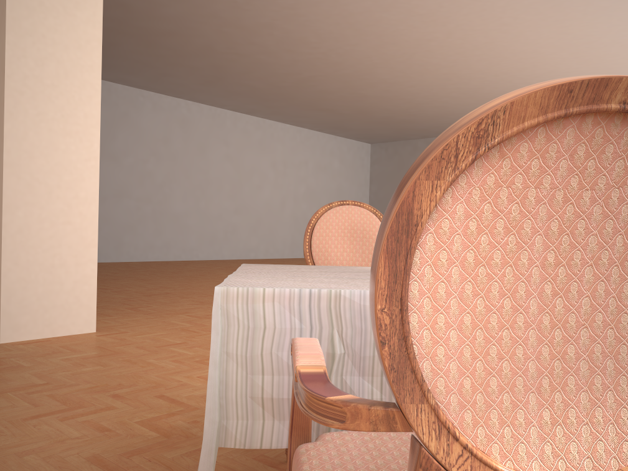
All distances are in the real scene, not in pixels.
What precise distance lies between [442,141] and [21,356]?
3440mm

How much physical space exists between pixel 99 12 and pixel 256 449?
3477mm

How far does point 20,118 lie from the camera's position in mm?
3685

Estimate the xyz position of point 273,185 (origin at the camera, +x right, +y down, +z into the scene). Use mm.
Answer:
(-1178, -1467, 16093)

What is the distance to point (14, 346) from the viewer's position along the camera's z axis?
3533 millimetres

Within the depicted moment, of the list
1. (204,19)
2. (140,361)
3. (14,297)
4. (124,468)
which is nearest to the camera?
(124,468)

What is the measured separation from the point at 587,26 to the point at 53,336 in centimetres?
835

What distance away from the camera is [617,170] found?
50 centimetres

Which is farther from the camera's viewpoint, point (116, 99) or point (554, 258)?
point (116, 99)

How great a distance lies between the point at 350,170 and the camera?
1881 cm

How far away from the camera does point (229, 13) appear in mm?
8240

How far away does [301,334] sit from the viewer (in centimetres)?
105

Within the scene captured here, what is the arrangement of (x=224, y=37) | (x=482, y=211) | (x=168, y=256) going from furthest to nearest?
1. (x=168, y=256)
2. (x=224, y=37)
3. (x=482, y=211)

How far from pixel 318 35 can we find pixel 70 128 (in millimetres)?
5934

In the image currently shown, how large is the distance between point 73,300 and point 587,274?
401cm

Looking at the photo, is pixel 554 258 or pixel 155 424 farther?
pixel 155 424

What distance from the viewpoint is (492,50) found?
948 cm

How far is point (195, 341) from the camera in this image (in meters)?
3.85

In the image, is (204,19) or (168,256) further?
(168,256)

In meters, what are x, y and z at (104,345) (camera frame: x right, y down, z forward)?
(-1.39, 0.73, 3.65)

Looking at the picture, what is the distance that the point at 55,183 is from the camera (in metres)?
3.86

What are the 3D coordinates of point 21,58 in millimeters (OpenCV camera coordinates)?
(-1942, -1173, 3681)

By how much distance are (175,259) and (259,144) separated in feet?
13.8
